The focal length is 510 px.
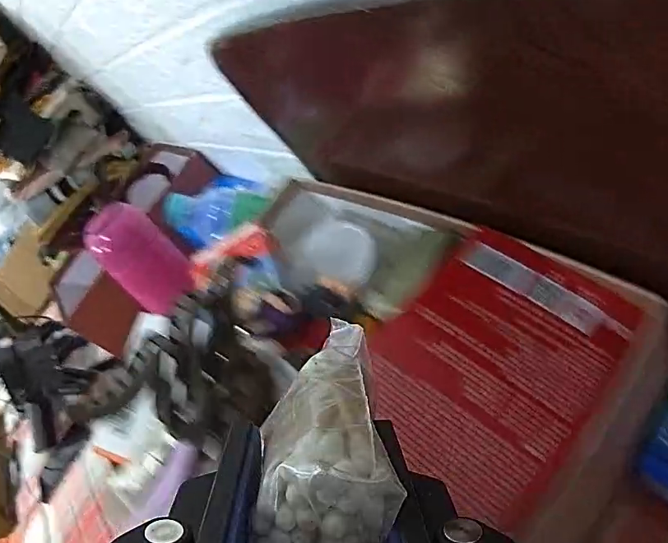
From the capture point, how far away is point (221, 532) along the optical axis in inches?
2.98

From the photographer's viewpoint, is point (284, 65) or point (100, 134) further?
point (100, 134)

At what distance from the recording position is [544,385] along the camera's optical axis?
0.598 feet

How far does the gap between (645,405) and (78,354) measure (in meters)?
0.736

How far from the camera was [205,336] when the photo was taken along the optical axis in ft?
0.815

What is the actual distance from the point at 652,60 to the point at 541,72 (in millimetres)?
42

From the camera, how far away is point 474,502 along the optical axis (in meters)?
0.163

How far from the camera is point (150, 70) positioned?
452 millimetres

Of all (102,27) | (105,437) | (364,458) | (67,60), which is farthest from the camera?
(67,60)

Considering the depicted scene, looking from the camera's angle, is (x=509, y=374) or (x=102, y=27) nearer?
(x=509, y=374)

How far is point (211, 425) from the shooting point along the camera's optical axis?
222mm

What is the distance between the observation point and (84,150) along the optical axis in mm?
698

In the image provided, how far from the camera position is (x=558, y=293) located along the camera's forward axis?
0.204 m

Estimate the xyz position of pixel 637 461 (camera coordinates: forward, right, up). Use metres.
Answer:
(0.202, 0.147, -0.089)

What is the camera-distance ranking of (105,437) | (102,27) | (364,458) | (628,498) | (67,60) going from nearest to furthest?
1. (364,458)
2. (628,498)
3. (105,437)
4. (102,27)
5. (67,60)

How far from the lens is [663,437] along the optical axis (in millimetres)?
194

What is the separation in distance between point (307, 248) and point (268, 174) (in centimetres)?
19.8

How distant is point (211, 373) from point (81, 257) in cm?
56.5

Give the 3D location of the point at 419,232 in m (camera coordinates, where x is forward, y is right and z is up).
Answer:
(0.280, 0.048, 0.022)

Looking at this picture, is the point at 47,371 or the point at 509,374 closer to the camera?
the point at 509,374

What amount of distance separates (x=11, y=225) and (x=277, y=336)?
1.126 m

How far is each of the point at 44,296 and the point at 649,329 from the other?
1225 mm

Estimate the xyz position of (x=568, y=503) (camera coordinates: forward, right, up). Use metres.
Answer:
(0.166, 0.091, -0.087)
